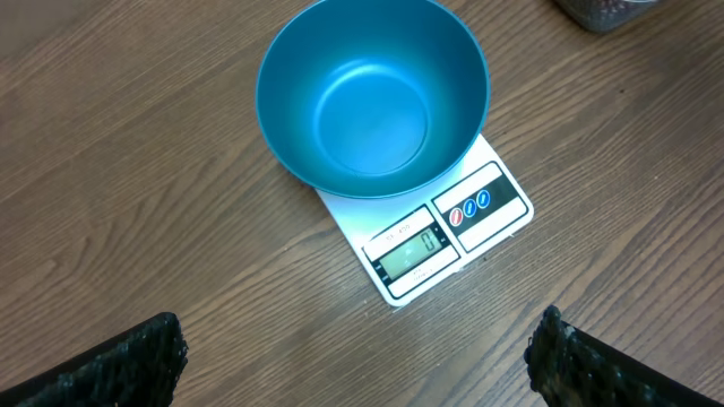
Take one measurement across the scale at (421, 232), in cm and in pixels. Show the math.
True size ≈ 15.2 cm
Edges: (355, 252), (500, 159)
Apparent size = √((500 − 355)² + (252 − 159)²) = 172 px
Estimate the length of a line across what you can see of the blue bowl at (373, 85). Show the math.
True size ≈ 16.6 cm
Edges: (257, 98), (489, 98)
Apparent size = 489 − 257 = 232 px
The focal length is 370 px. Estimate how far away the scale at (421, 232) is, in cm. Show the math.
Depth = focal length × true size / apparent size = 370 × 15.2 / 172 = 32.7 cm
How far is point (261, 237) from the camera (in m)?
0.346
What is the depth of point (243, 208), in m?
0.355
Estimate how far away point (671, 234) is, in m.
0.319
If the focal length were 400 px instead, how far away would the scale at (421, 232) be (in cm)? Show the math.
Depth = focal length × true size / apparent size = 400 × 15.2 / 172 = 35.3 cm
